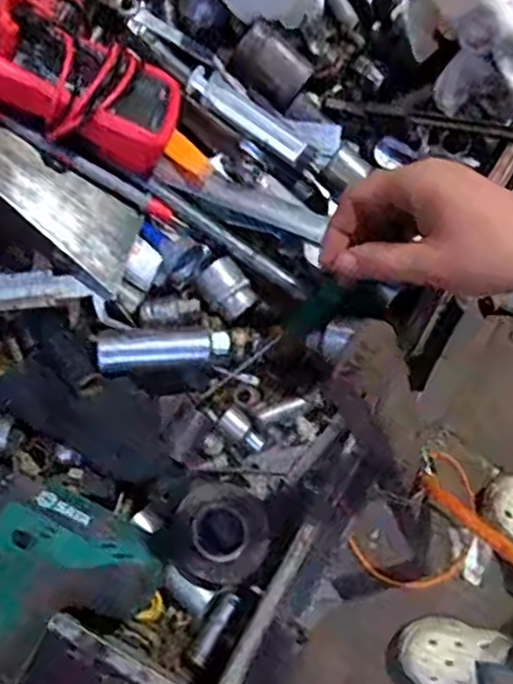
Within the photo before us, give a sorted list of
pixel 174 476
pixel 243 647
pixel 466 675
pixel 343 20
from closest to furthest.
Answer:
1. pixel 243 647
2. pixel 174 476
3. pixel 343 20
4. pixel 466 675

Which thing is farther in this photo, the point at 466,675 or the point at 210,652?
the point at 466,675

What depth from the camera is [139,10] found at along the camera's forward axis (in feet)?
1.72

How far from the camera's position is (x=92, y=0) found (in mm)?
520

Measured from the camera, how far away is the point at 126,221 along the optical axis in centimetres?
48.4

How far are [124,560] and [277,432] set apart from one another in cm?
14.3

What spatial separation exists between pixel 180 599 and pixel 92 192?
0.29 metres

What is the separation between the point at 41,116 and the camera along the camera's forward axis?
1.446 ft

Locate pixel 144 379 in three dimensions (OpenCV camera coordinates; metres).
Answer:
(-0.081, 0.027, 0.482)

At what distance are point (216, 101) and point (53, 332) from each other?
8.21 inches

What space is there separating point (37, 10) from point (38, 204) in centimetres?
12.2

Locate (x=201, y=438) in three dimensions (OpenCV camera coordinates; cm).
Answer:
(-4.0, 6.9, 47.5)

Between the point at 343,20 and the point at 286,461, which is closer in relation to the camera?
the point at 286,461

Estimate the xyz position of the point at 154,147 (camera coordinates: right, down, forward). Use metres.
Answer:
(-0.070, -0.133, 0.460)

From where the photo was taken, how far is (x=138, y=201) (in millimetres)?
487

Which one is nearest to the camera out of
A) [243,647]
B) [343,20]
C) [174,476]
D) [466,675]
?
[243,647]

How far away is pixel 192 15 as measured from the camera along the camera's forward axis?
52.3 cm

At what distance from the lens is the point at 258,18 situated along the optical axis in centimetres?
49.6

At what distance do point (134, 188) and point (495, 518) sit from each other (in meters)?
0.86

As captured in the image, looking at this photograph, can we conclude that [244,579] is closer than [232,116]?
Yes

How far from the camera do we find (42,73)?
1.428 feet

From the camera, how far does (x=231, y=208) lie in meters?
0.50

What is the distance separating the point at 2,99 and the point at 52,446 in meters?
0.24
